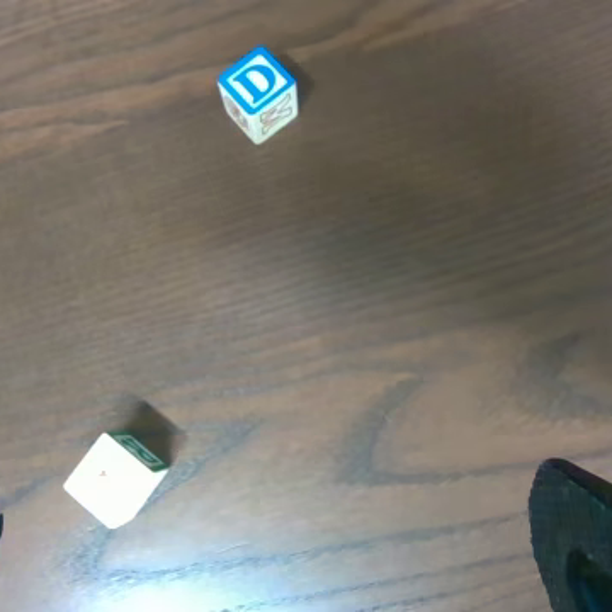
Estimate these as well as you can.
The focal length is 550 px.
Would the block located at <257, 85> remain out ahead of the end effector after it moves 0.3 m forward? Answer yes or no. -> No
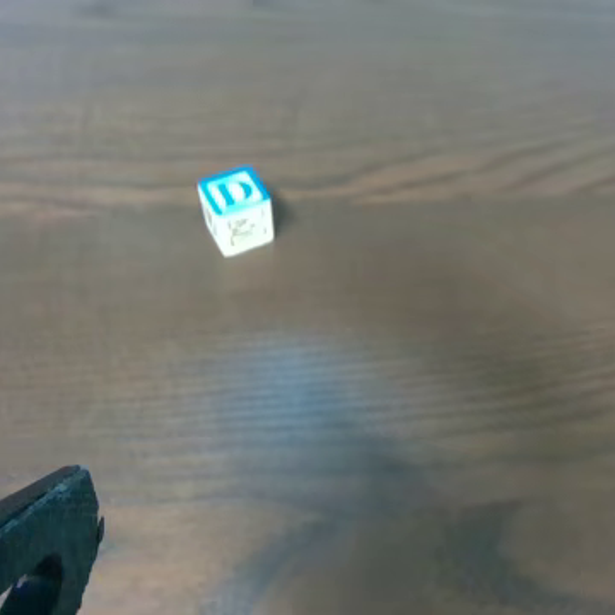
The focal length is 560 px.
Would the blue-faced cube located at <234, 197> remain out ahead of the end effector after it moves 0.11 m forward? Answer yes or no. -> Yes
